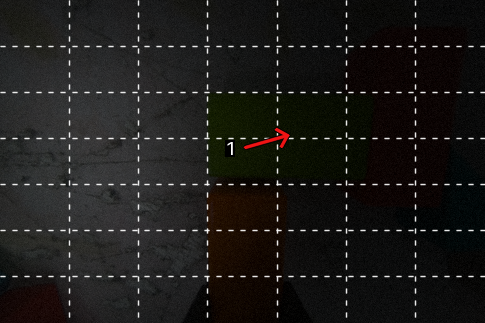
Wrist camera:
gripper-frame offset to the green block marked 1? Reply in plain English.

Should be 1.6 centimeters to the right, 6.4 centimeters up and 1.5 centimeters forward.

